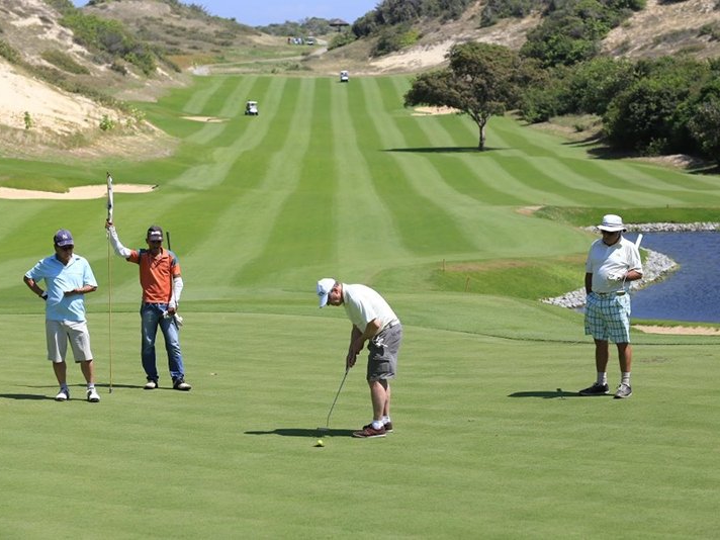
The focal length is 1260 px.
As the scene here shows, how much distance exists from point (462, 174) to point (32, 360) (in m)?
55.6

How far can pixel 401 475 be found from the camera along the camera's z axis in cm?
1244

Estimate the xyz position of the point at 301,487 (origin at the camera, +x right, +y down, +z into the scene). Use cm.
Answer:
(-55, 208, 1198)

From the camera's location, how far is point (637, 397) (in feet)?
52.1

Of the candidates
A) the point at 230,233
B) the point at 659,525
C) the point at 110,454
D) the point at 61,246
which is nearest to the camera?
the point at 659,525

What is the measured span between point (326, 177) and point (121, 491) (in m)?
62.2

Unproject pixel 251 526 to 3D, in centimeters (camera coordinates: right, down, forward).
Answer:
(-92, 217, 1061)

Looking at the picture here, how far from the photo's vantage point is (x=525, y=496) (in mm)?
11478

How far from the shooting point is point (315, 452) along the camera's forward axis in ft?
44.6

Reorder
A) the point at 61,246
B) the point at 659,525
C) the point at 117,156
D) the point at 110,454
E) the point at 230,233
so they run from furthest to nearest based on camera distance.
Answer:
the point at 117,156 > the point at 230,233 > the point at 61,246 > the point at 110,454 > the point at 659,525

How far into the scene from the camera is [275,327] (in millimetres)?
25210

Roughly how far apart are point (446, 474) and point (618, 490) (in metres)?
1.76

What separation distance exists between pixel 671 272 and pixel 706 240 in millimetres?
8241

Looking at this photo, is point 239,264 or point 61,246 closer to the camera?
point 61,246

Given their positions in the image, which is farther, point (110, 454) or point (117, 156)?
point (117, 156)

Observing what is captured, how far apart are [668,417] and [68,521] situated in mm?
7237

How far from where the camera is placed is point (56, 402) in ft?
54.4

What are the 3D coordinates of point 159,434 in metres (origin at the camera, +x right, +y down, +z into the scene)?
(-2.32, 1.90, 14.55)

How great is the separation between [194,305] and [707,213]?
35.8 meters

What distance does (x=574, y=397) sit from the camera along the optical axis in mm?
16286

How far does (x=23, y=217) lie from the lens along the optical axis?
49.9m

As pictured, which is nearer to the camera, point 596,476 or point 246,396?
point 596,476

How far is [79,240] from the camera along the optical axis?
151ft
